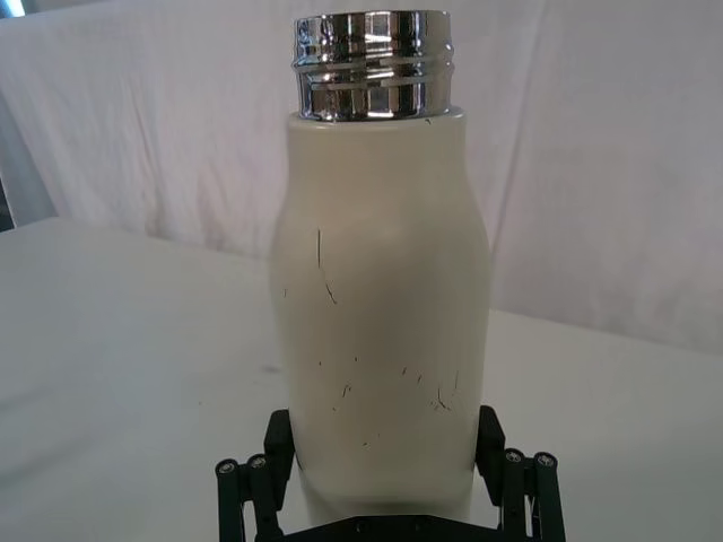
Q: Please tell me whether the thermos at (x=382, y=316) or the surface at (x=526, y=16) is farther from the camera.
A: surface at (x=526, y=16)
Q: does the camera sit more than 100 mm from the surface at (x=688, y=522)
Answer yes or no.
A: Yes.
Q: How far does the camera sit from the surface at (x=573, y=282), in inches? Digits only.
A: 17.3
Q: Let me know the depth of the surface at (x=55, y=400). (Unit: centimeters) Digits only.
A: 33.8
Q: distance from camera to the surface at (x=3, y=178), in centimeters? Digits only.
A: 84.4
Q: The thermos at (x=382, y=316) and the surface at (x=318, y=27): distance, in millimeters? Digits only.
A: 69
